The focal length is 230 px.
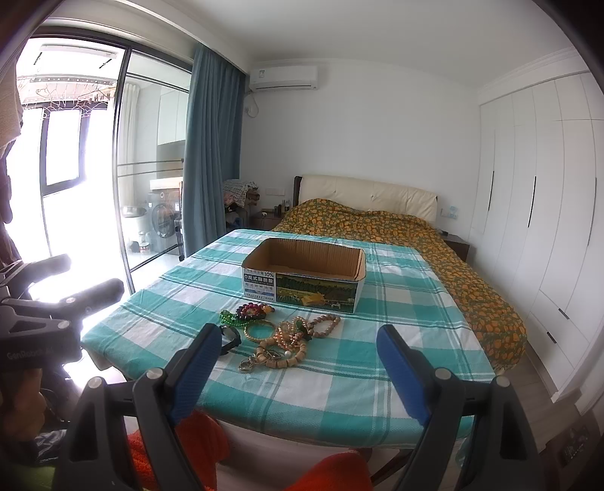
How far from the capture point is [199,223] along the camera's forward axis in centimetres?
203.8

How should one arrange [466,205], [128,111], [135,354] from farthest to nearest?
[466,205] > [128,111] > [135,354]

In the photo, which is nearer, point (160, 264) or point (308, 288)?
point (308, 288)

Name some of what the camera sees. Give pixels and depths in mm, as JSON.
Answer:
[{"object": "box", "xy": [304, 280], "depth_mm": 512}]

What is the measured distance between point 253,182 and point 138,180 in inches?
63.52

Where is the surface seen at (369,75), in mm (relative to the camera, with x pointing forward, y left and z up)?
(2075, -877, 2283)

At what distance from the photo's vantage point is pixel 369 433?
24.8 centimetres

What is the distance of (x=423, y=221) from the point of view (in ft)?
7.781

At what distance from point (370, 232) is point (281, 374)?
81.47 inches

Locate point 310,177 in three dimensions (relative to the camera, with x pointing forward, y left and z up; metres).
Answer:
(2.640, -0.156, 0.995)

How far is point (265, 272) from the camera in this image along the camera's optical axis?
528 millimetres

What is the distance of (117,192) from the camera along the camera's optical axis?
1.311 metres

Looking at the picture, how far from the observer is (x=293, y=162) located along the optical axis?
2.718 metres

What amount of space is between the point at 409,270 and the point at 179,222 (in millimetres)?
2169

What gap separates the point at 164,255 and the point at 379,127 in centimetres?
281.9

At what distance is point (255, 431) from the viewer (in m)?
0.277

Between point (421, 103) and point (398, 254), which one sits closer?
point (398, 254)

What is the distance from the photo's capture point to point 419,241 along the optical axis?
2.082 m
